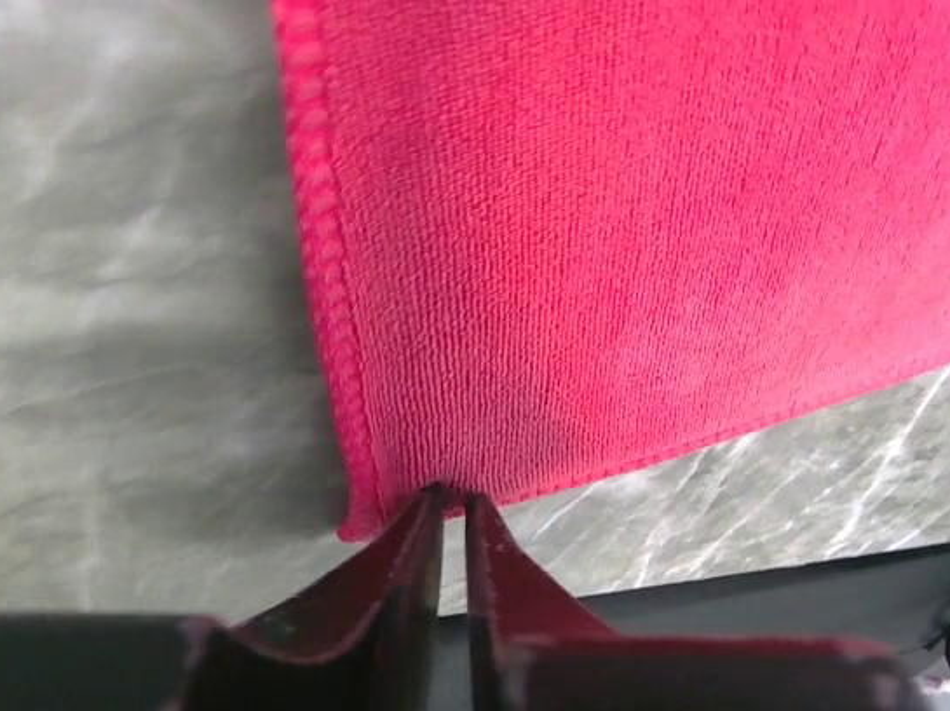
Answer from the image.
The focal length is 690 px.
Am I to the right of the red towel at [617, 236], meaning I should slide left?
Nope.
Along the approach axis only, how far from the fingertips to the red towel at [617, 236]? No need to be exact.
Around 1 inch.
